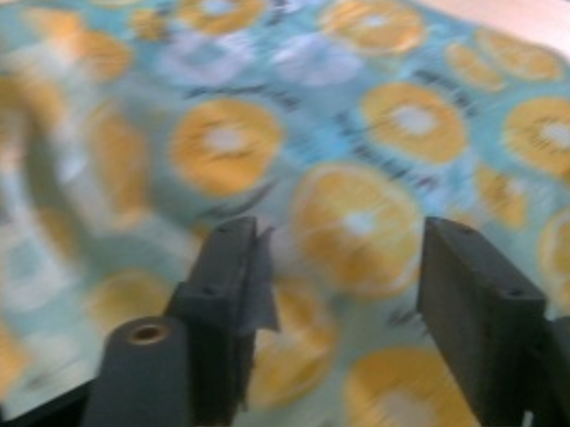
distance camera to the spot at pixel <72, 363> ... 18 cm
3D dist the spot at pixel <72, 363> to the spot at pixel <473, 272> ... 16 cm
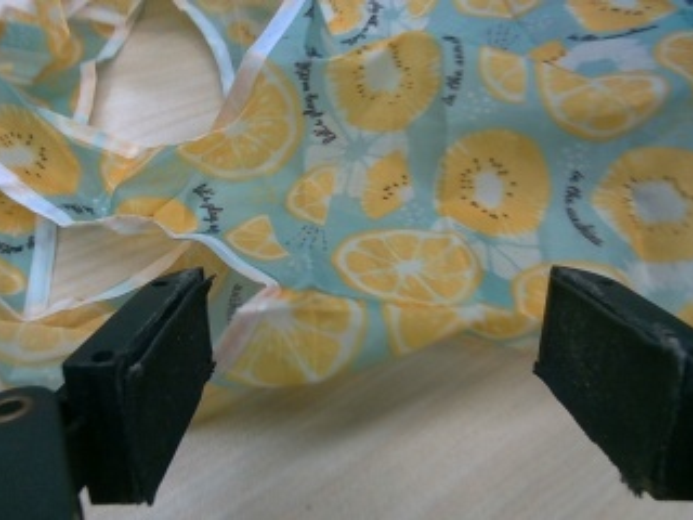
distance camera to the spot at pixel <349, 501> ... 15 cm
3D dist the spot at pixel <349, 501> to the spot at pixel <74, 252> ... 14 cm
